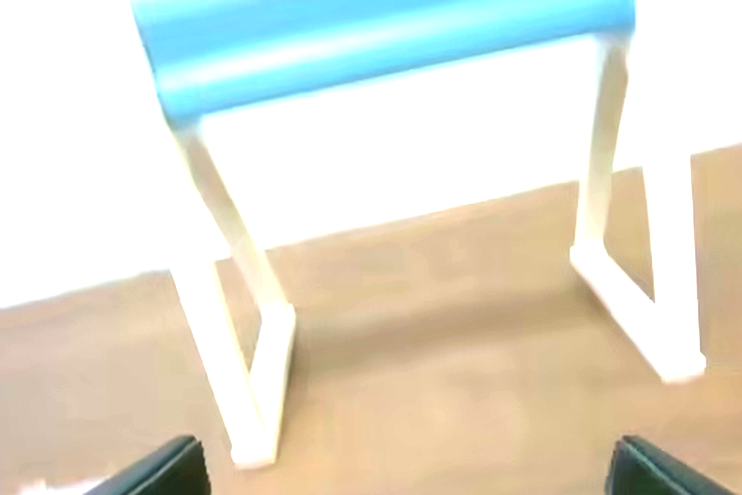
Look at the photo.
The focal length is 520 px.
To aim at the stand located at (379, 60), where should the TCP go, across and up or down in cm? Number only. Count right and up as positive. (-2.0, 5.1)
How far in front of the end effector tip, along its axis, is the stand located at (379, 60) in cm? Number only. 23.3
